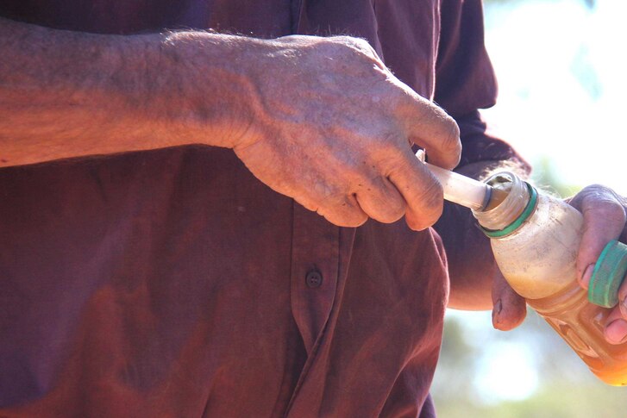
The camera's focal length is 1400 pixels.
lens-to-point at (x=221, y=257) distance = 79.1 cm
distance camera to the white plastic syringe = 79.8 cm
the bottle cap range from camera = 81.4 cm
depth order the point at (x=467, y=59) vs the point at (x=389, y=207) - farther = The point at (x=467, y=59)
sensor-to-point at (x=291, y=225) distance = 81.4 cm
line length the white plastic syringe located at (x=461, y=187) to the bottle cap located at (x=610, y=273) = 10.2 cm
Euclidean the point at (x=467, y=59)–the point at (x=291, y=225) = 27.7 cm
